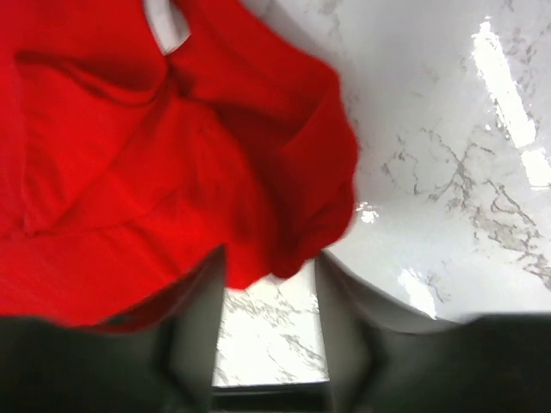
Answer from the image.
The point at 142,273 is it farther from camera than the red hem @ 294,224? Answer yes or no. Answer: Yes.
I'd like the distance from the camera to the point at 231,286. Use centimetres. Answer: 18.7 centimetres.
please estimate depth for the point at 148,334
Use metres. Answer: 0.059 metres.
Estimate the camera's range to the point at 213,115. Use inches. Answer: 5.8 inches.
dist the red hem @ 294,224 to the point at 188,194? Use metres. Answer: 0.058 metres.
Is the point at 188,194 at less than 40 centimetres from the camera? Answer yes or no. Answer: Yes.
